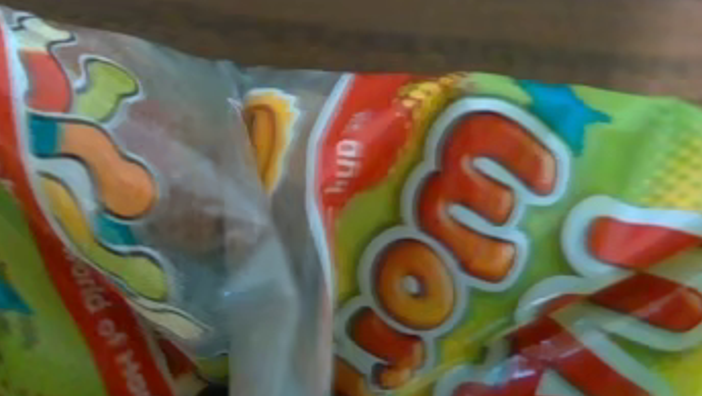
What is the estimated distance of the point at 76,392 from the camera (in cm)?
9.6

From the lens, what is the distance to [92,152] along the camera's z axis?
0.09 meters

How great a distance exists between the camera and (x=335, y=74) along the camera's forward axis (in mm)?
109

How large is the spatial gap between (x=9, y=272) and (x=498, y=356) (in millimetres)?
78

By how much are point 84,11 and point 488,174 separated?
0.229 ft

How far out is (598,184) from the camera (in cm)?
11.3

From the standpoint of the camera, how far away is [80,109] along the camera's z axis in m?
0.09

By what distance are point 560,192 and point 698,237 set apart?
0.03 metres

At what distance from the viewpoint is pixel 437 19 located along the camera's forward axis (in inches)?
4.41

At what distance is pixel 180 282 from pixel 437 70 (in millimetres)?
54

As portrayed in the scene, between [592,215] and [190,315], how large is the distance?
66mm

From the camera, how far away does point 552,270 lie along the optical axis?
0.11 meters

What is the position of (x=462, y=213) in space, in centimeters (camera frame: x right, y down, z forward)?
(1.7, 0.2, 10.9)

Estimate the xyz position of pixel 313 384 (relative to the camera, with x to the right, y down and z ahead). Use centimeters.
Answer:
(-0.5, 2.5, 8.9)

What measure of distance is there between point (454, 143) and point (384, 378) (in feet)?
0.13

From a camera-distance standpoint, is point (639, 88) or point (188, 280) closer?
point (188, 280)

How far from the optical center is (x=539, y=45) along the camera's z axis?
0.12 metres

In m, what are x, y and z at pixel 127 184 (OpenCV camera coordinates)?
(-0.033, -0.002, 0.095)

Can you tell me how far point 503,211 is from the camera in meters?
0.11
